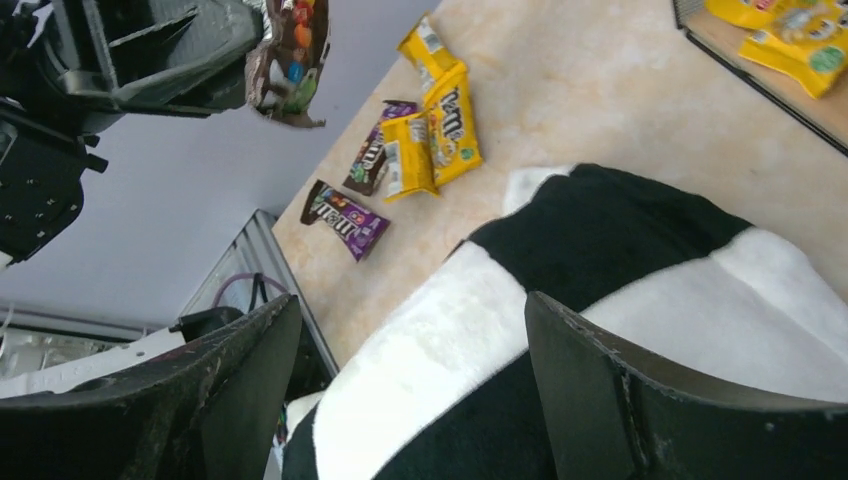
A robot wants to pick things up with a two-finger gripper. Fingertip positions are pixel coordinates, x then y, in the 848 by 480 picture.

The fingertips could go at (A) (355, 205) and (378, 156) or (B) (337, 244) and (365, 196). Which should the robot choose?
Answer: B

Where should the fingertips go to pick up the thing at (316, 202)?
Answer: [[331, 245], [362, 184]]

